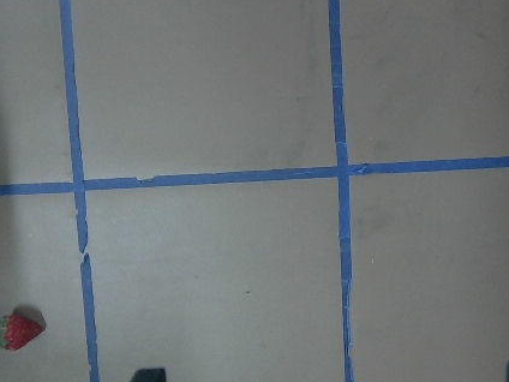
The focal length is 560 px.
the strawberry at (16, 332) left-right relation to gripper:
Left
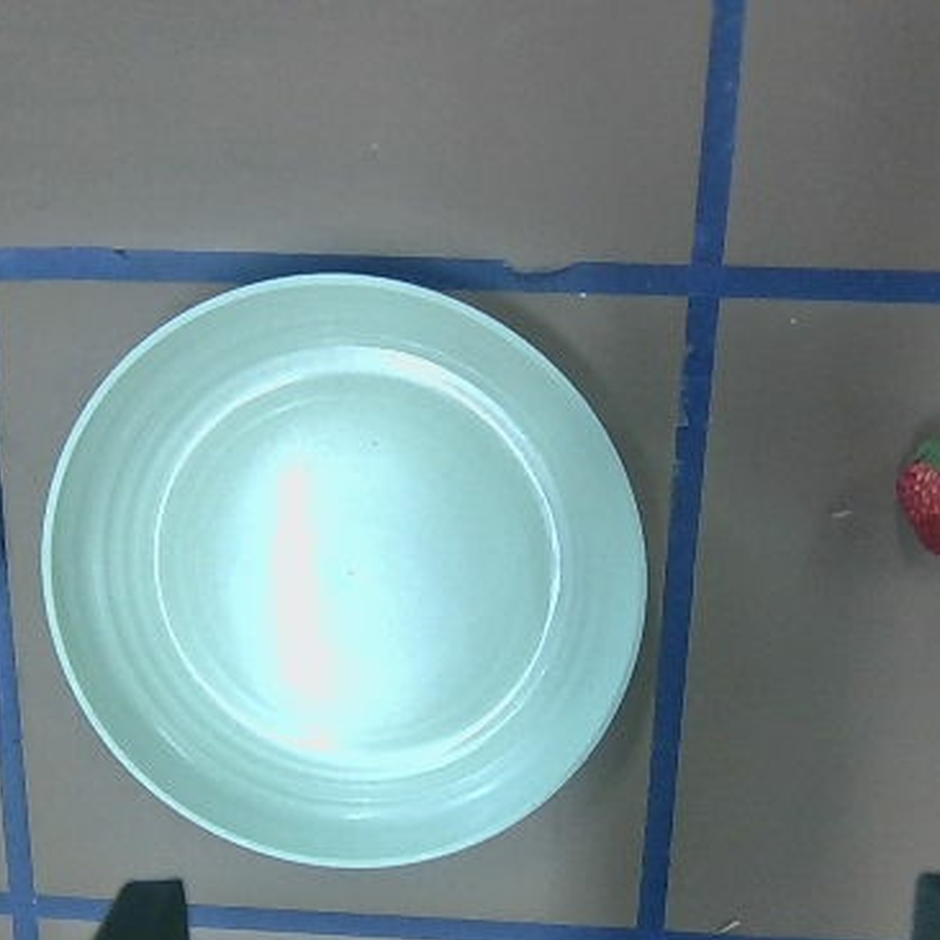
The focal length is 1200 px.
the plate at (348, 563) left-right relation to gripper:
Left
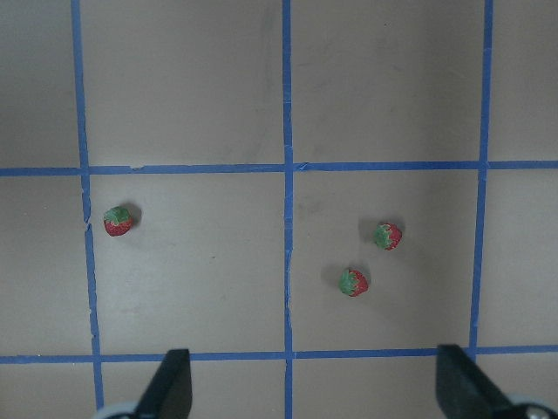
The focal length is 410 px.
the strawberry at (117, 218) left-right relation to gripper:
Left
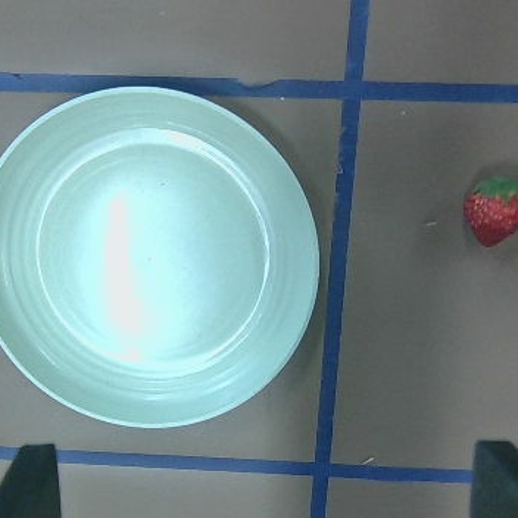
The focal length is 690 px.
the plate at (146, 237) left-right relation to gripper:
Left
